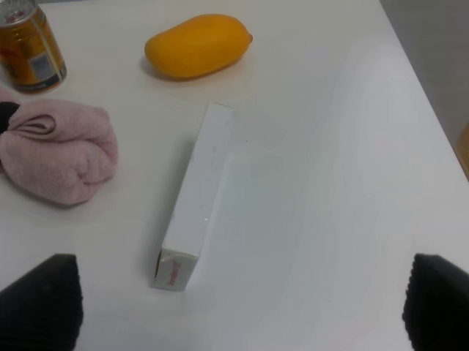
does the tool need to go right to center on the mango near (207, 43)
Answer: Nope.
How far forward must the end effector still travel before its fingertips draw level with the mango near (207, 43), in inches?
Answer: For the fingertips to be even with the mango near (207, 43), the arm must advance 17.0 in.
